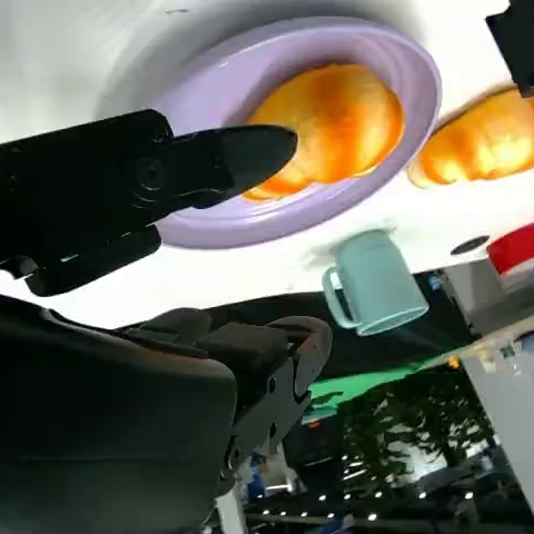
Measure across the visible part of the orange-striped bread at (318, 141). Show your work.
Real span ≈ 5.8 cm
Endpoints: (300, 75), (331, 184)
Span in the image = √((331 − 300)² + (184 − 75)²) = 113 px
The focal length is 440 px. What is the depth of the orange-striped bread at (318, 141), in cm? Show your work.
Distance from the camera = focal length × real span ÷ span in the image = 440 × 5.8 ÷ 113 = 22.6 cm
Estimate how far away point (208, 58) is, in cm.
18.0
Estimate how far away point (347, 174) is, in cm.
23.6
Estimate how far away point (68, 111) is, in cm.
20.8
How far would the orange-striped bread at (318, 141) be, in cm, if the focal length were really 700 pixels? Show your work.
Distance from the camera = focal length × real span ÷ span in the image = 700 × 5.8 ÷ 113 = 35.9 cm
